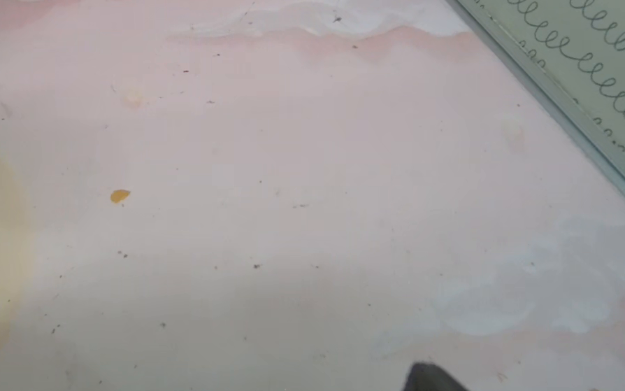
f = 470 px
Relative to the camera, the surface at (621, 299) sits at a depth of 0.23 metres.
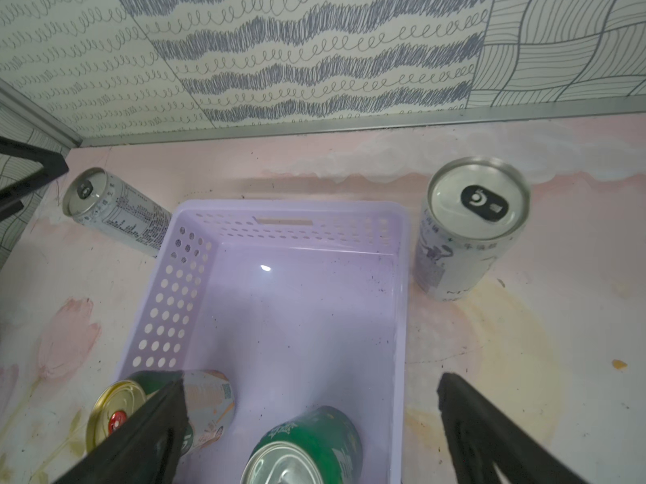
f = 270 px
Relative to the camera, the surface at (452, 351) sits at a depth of 0.26 metres.
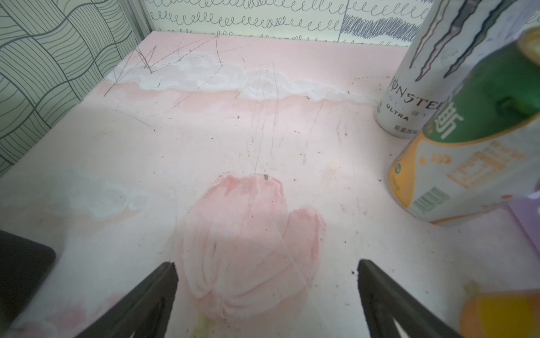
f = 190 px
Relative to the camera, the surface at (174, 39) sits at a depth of 0.34 metres.
